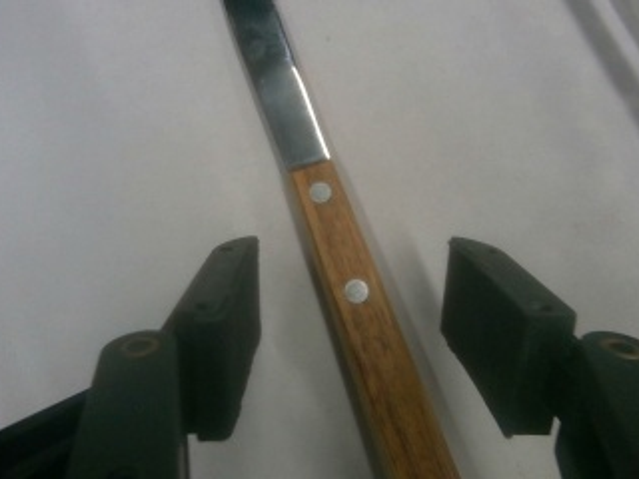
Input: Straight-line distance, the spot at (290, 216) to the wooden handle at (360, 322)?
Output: roughly 0.036 m
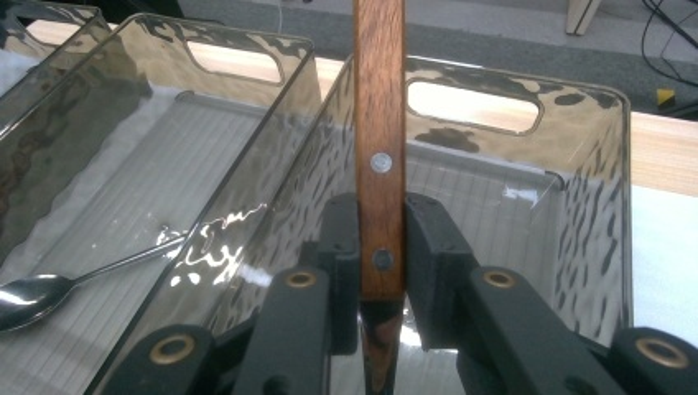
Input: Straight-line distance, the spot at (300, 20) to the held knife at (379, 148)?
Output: roughly 1.568 m
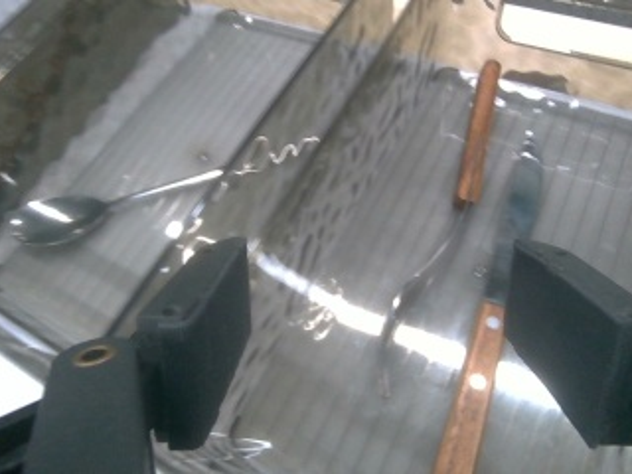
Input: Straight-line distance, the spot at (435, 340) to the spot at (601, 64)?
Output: roughly 0.174 m
